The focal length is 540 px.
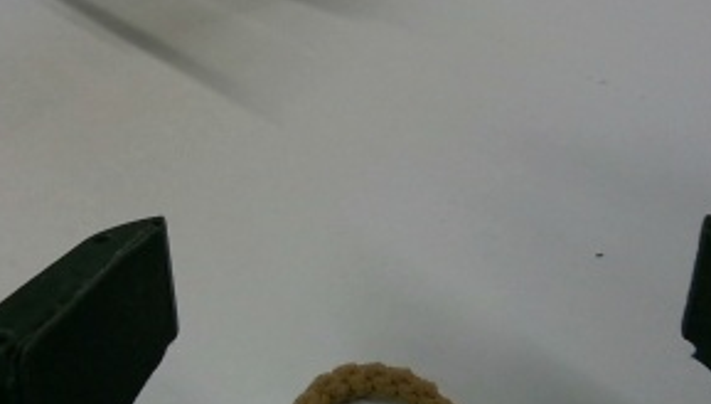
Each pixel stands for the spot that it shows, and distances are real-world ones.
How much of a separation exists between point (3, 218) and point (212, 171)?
8.6cm

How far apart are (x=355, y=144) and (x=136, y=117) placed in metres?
0.105

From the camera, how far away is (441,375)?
0.142 m

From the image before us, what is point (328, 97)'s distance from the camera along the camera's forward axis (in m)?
0.222

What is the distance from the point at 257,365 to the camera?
15.5 centimetres

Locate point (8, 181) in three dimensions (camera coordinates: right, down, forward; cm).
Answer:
(-14.5, -0.9, 23.0)

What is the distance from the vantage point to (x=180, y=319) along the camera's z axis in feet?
0.558

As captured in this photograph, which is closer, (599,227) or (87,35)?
(599,227)

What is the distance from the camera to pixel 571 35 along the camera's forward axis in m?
0.217

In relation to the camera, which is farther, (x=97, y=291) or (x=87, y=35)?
(x=87, y=35)

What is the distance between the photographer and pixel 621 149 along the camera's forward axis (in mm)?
176

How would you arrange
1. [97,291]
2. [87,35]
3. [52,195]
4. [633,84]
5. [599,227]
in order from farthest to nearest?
[87,35]
[52,195]
[633,84]
[599,227]
[97,291]

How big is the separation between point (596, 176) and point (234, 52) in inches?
6.76

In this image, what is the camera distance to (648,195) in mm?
163

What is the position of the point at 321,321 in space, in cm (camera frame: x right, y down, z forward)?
(-1.0, 3.5, 16.0)

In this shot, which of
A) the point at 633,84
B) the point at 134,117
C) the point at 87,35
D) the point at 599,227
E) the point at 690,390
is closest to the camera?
the point at 690,390

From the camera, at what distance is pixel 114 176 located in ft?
0.715

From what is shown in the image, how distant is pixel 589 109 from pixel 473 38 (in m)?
0.063

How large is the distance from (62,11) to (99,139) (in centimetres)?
13.6

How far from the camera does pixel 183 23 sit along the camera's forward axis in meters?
0.283

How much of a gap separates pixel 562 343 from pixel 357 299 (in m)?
0.059

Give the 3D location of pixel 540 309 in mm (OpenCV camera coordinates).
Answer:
(52, 30, 148)

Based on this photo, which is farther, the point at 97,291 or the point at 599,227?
the point at 599,227
